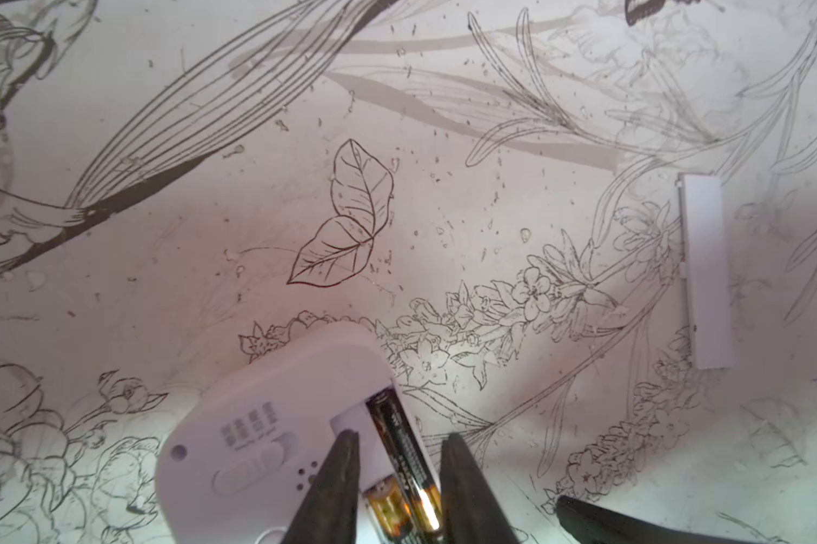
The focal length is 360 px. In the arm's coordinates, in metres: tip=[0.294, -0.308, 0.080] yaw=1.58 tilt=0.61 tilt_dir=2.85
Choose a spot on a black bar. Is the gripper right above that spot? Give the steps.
Black bar: pixel (689, 543)
Where the gripper would land: (387, 421)
Offset right in the picture ≈ 0.084 m
Offset up in the picture ≈ -0.029 m
Picture right, in the arm's axes = (cos(yaw), sin(yaw)) = (cos(1.58), sin(1.58)) = (-0.009, 1.000)
Picture up, in the arm's axes = (-sin(yaw), cos(yaw)) = (-1.000, -0.009)
Move = offset right × picture right + offset up × picture up = 0.084 × (-0.009, 1.000) + (-0.029) × (-1.000, -0.009) = (0.028, 0.084) m
New position = tip + move = (0.294, -0.308) + (0.028, 0.084) = (0.322, -0.224) m
Distance to move = √(0.028² + 0.084²) = 0.089 m
Lined up (within 0.02 m)? 0.089 ≥ 0.02, so no
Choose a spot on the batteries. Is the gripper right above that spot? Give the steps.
Batteries: pixel (399, 454)
Where the gripper would land: (387, 421)
Offset right in the picture ≈ 0.004 m
Offset up in the picture ≈ -0.010 m
Picture right, in the arm's axes = (cos(yaw), sin(yaw)) = (cos(1.58), sin(1.58)) = (-0.009, 1.000)
Picture up, in the arm's axes = (-sin(yaw), cos(yaw)) = (-1.000, -0.009)
Move = offset right × picture right + offset up × picture up = 0.004 × (-0.009, 1.000) + (-0.010) × (-1.000, -0.009) = (0.010, 0.004) m
New position = tip + move = (0.294, -0.308) + (0.010, 0.004) = (0.304, -0.304) m
Distance to move = √(0.010² + 0.004²) = 0.011 m
Lined up (within 0.02 m)? 0.011 < 0.02, so yes
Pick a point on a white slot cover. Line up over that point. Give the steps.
White slot cover: pixel (705, 270)
Where the gripper would land: (387, 421)
Offset right in the picture ≈ 0.176 m
Offset up in the picture ≈ 0.048 m
Picture right, in the arm's axes = (cos(yaw), sin(yaw)) = (cos(1.58), sin(1.58)) = (-0.009, 1.000)
Picture up, in the arm's axes = (-sin(yaw), cos(yaw)) = (-1.000, -0.009)
Move = offset right × picture right + offset up × picture up = 0.176 × (-0.009, 1.000) + 0.048 × (-1.000, -0.009) = (-0.050, 0.176) m
New position = tip + move = (0.294, -0.308) + (-0.050, 0.176) = (0.244, -0.132) m
Distance to move = √((-0.050)² + 0.176²) = 0.183 m
Lined up to begin with (within 0.02 m)? 0.183 ≥ 0.02, so no
